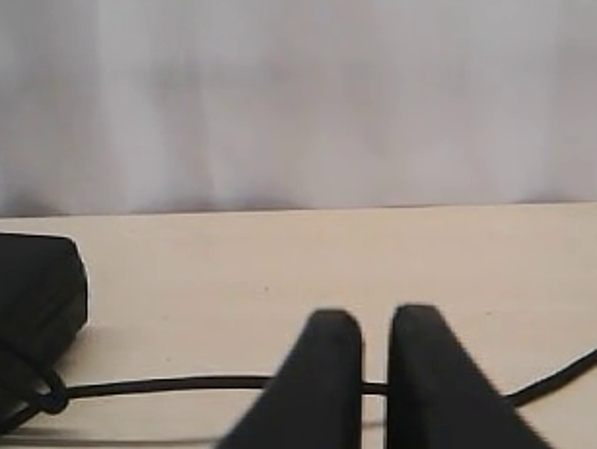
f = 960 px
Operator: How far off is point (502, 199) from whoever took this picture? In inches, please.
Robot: 29.2 in
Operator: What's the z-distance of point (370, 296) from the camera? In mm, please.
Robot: 621 mm
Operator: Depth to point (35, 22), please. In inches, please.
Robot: 27.9 in
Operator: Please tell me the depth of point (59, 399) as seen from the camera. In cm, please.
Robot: 50.2 cm
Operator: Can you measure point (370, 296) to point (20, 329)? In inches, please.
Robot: 8.7 in
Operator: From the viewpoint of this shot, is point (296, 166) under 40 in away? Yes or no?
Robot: yes
